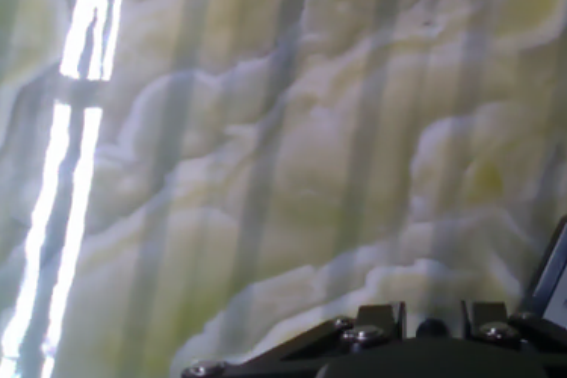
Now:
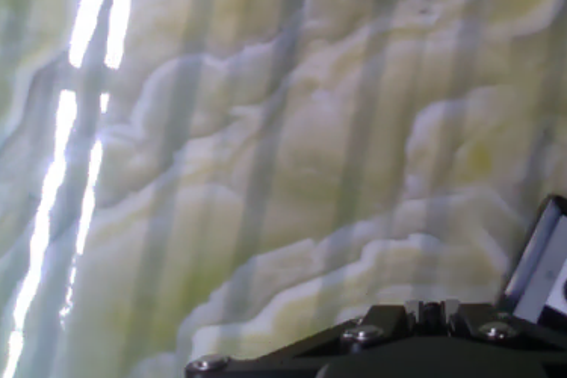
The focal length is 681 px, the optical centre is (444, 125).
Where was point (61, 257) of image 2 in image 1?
[47, 286]
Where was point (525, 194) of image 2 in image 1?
[538, 216]
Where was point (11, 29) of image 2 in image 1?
out of view
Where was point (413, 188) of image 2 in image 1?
[419, 210]
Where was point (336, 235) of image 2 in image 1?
[338, 261]
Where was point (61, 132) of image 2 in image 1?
[51, 152]
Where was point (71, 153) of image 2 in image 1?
[61, 175]
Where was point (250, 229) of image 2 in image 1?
[245, 254]
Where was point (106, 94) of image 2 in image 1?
[93, 113]
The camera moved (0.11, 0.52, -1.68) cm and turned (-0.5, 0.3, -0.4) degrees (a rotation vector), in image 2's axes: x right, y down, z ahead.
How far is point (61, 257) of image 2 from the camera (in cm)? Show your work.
Same point in image 1: (47, 286)
Lens distortion: small
Without the rotation = (47, 286) rotated by (0.5, -0.3, 0.4) degrees = (42, 277)
Shift in y = 277 - 257 = 20 px
Pixels from centre = 277 - 125 = 152 px
Depth = (focal length · move down - pixels from centre · move ahead) / shift = (681 · 0.52 - 152 · (-1.68)) / 20 = (354.12 - (-255.36)) / 20 = 609.48 / 20 = 30.5 cm
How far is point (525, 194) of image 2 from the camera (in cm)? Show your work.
Same point in image 1: (538, 216)
Lens distortion: small
Without the rotation = (538, 216) rotated by (0.5, -0.3, 0.4) degrees = (534, 211)
Shift in y = 211 - 194 = 17 px
Pixels from centre = 211 - 125 = 86 px
Depth = (focal length · move down - pixels from centre · move ahead) / shift = (681 · 0.52 - 86 · (-1.68)) / 17 = (354.12 - (-144.48)) / 17 = 498.6 / 17 = 29.3 cm
